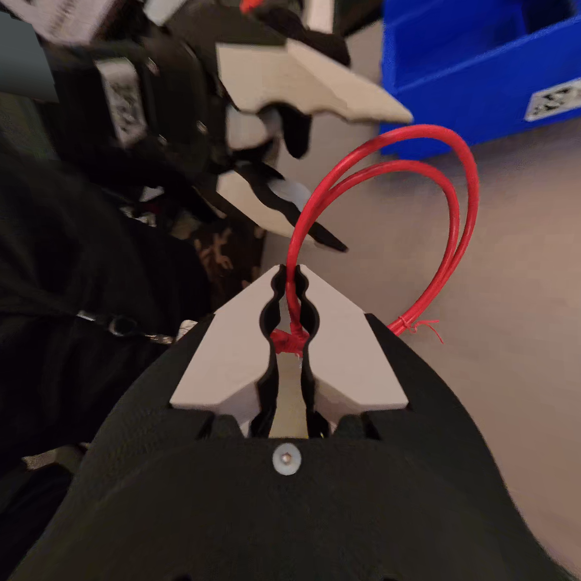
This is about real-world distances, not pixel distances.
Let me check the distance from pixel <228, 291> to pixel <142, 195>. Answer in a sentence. My estimate is 33.4 centimeters.
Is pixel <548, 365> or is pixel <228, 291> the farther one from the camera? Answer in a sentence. My answer is pixel <228, 291>.
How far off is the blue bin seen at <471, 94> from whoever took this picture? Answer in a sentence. The camera is 21.9 centimeters from the blue bin seen at <471, 94>.
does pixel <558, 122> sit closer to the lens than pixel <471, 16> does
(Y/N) Y
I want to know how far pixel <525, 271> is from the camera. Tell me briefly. Close to 21.6 centimeters.
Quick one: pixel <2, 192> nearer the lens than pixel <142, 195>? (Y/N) Y
